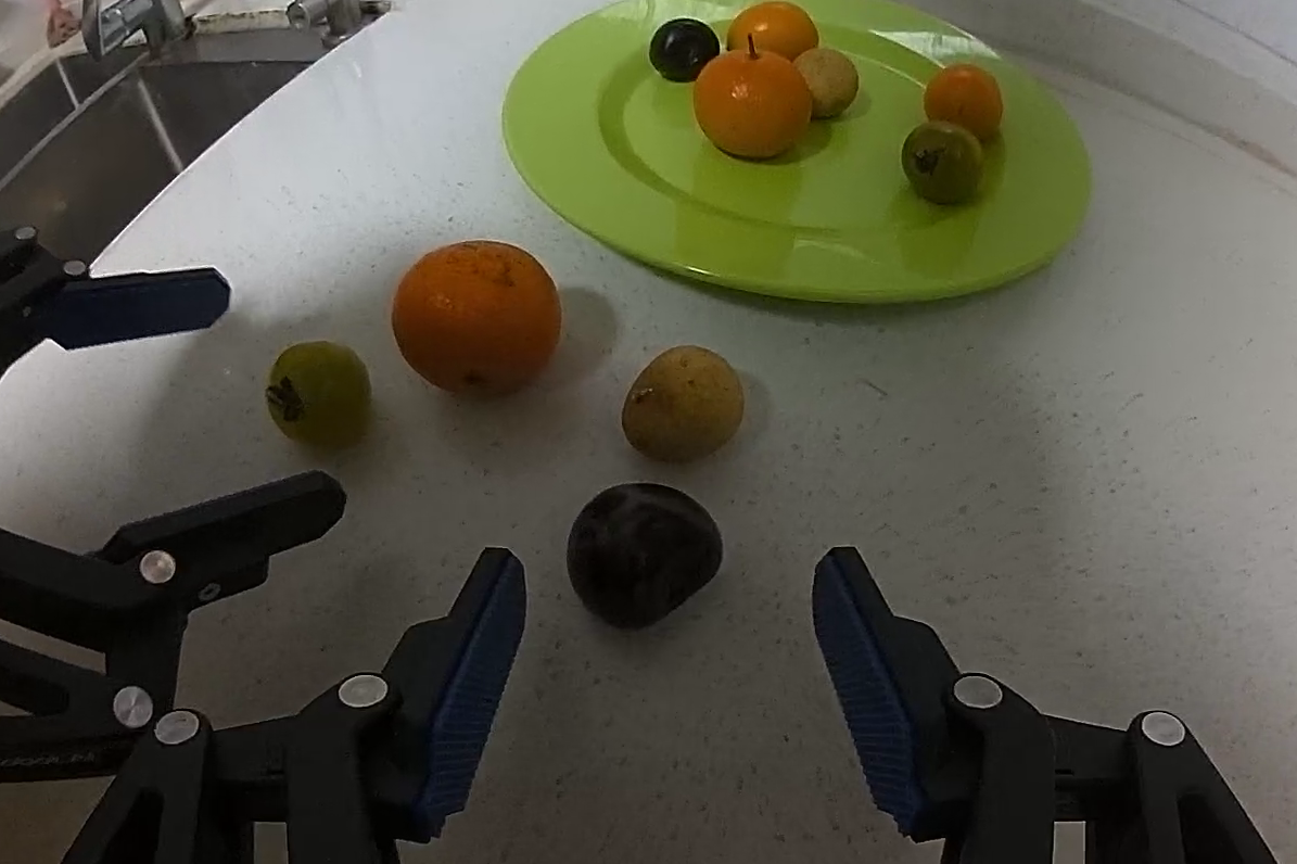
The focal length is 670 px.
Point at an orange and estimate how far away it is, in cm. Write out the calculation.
Position in the image: (474, 308)
Opposite edges: (477, 241), (477, 394)
Span in pixels = 394 - 241 = 153 px
True span ≈ 3.6 cm
Distance from the camera = focal length · true span / span in pixels = 670 · 3.6 / 153 = 15.8 cm
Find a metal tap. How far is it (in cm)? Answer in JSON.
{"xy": [335, 4], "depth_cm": 34.3}
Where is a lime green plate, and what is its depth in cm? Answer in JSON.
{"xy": [824, 220], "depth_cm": 20.0}
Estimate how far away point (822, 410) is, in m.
0.167
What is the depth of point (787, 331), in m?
0.183
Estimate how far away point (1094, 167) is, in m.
0.234
